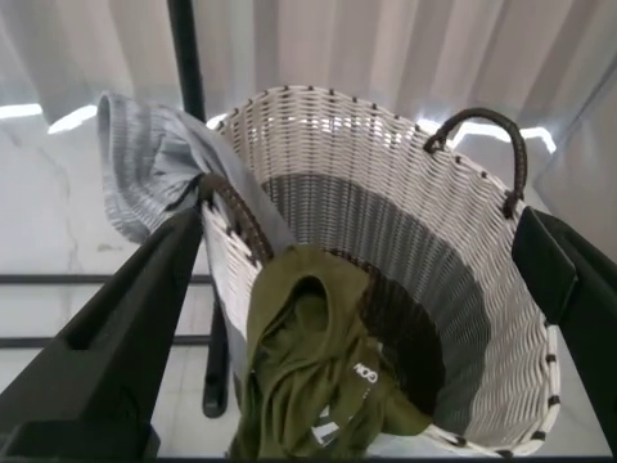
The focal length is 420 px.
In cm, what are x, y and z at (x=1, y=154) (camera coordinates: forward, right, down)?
(113.9, -81.9, -20.5)

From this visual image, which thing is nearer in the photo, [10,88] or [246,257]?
[246,257]

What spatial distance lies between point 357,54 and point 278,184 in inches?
27.28

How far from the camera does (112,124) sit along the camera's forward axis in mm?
338

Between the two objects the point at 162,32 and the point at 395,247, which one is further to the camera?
the point at 162,32

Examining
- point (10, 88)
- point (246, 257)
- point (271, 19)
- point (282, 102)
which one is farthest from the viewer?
point (10, 88)

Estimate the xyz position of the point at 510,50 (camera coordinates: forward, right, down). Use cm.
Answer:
(117.1, 58.9, -52.5)

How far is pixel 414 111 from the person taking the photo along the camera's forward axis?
130.2 centimetres

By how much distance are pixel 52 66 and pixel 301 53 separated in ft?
2.269

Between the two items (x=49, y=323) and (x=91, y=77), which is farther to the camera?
(x=91, y=77)

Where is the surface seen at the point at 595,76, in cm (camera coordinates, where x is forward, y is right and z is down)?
(120.4, 87.0, -47.0)

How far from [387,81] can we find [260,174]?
77.1 centimetres

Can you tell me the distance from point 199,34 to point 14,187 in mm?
604

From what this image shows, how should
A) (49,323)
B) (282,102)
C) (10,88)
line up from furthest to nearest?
(10,88) > (49,323) > (282,102)

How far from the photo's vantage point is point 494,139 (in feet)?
4.511

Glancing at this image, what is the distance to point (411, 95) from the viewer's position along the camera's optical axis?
1.267 meters

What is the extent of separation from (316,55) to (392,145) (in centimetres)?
71.6

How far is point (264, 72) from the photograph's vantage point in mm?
1171

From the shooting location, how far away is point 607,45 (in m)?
1.136

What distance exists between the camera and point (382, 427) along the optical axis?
11.81 inches

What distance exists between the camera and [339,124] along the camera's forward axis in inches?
24.87

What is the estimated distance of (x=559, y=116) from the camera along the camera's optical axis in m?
1.303

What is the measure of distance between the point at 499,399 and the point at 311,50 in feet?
3.444
